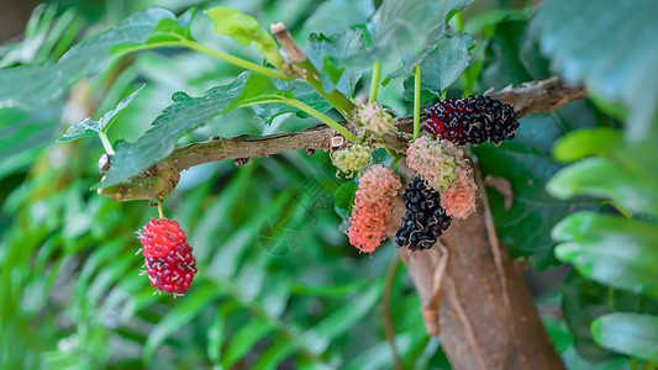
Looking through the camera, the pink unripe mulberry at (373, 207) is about 22 cm away.
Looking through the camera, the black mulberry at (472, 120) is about 21 cm away.
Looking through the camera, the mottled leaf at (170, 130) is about 19 cm away.
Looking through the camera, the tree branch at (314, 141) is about 22 cm away.
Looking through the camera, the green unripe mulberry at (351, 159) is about 21 cm away.
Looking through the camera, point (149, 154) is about 19 cm away.
